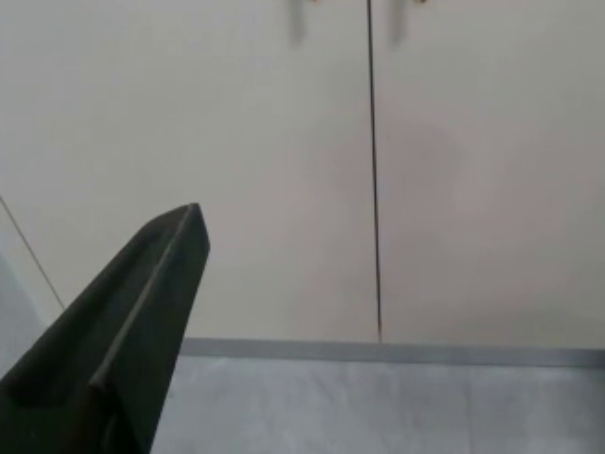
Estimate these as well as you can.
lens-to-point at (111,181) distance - 666 mm
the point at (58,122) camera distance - 623 mm
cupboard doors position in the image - (539,128)
